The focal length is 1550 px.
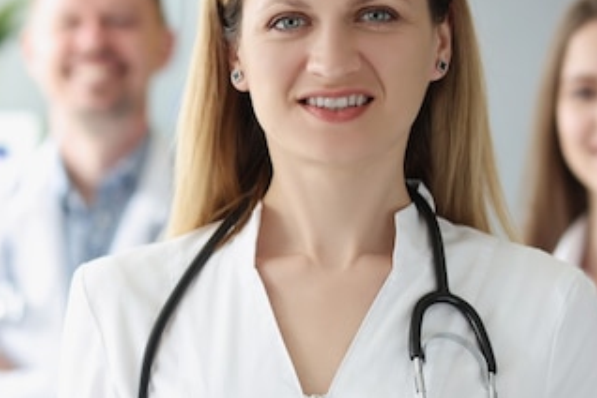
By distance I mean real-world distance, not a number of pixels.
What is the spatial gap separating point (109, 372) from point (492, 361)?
0.37m

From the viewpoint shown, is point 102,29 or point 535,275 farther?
point 102,29

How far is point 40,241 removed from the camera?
3.04 metres

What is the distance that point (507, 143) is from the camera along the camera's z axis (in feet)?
13.9

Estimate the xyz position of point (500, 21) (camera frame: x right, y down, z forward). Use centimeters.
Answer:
(54, -47, 419)

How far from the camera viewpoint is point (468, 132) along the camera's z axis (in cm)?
163

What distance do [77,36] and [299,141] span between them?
5.92 ft

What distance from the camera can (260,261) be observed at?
158cm

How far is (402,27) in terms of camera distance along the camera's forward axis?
4.88 ft

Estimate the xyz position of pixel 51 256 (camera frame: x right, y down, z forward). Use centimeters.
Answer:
(-48, 11, 302)

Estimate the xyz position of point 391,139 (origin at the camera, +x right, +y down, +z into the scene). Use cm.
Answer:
(9, -6, 150)

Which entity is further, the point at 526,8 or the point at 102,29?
the point at 526,8

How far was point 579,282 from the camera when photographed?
1.51 meters

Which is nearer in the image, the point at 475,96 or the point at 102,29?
the point at 475,96

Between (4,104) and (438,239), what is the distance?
391cm

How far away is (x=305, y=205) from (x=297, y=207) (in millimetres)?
10

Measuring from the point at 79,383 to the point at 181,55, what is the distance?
3.57 metres

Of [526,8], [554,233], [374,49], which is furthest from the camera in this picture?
[526,8]

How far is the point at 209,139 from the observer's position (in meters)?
1.64

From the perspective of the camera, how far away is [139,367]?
150 centimetres

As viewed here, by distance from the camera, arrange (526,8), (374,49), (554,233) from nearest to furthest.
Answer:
(374,49) → (554,233) → (526,8)

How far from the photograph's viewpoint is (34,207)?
121 inches

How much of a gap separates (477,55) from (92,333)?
0.49 m
